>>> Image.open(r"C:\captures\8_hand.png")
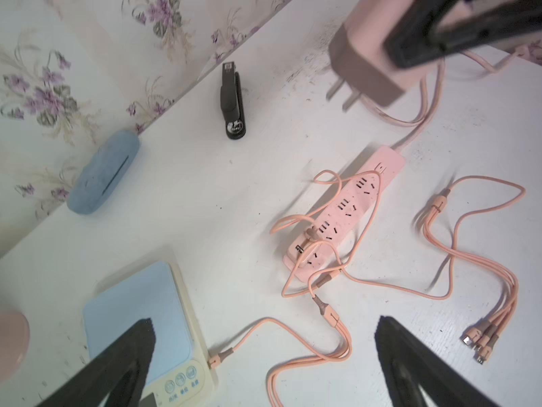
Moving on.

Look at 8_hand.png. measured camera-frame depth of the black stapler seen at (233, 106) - 36.9 centimetres
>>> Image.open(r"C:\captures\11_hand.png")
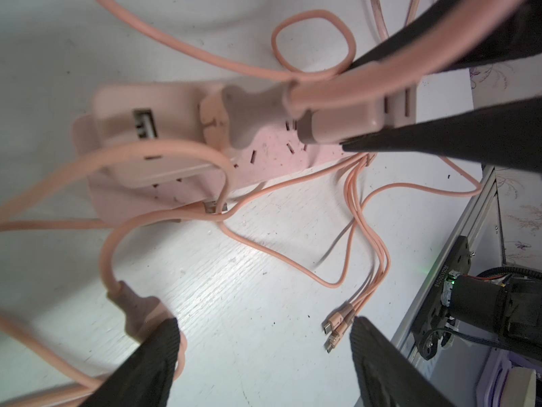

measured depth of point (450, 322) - 36.2 centimetres
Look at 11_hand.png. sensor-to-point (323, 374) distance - 22.4 centimetres
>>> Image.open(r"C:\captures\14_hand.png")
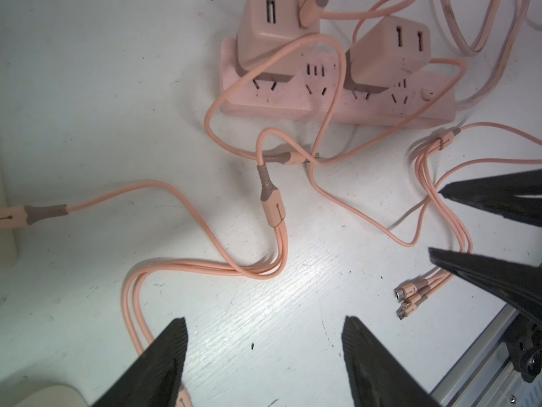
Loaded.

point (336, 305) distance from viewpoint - 21.3 centimetres
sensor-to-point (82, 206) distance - 13.8 centimetres
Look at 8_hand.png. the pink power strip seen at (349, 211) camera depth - 32.3 centimetres
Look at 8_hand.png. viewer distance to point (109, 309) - 30.2 centimetres
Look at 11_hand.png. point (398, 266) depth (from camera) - 29.5 centimetres
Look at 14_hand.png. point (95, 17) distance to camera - 15.1 centimetres
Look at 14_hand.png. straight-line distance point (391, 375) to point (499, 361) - 36.4 centimetres
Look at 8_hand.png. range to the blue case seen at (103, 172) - 38.1 centimetres
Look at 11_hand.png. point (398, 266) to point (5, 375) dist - 34.1 centimetres
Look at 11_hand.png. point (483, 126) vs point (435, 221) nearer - point (483, 126)
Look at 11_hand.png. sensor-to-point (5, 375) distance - 9.9 centimetres
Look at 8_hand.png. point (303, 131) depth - 41.0 centimetres
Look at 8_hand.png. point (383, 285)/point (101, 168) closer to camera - point (383, 285)
